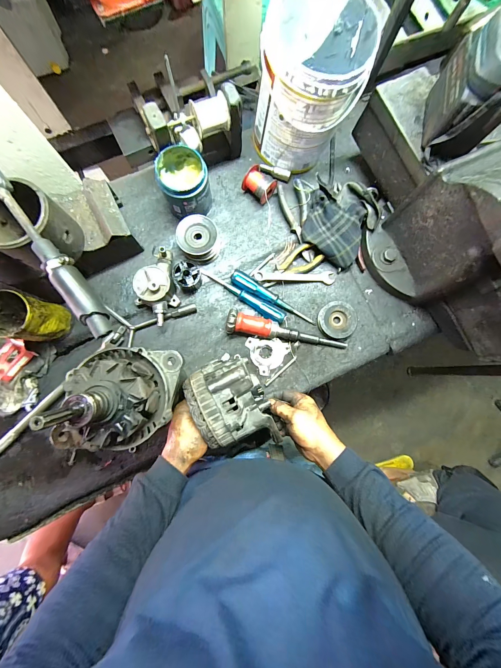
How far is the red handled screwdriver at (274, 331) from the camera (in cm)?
51.3
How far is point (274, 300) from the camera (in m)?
0.509
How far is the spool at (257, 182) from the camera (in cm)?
54.0
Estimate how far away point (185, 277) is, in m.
0.491
